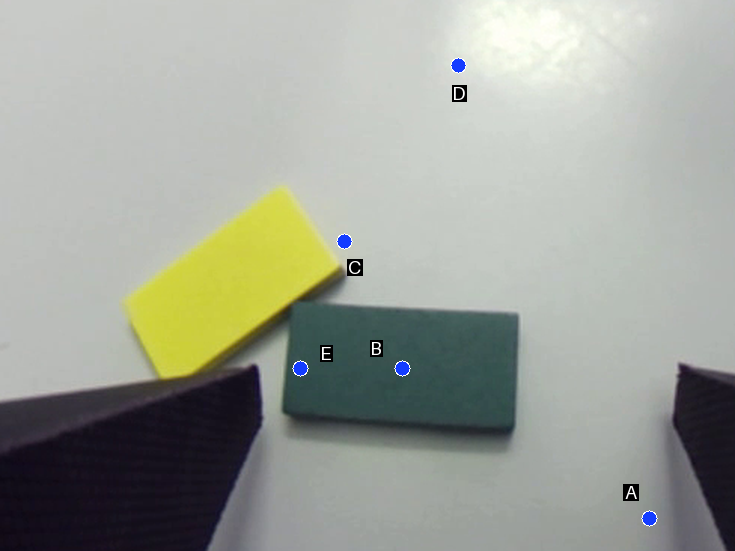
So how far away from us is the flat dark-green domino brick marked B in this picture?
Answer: ~12.2 centimetres
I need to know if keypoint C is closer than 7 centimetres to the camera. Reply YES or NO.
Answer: NO
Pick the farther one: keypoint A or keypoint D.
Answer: Keypoint D
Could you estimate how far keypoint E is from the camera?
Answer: ~12.4 centimetres
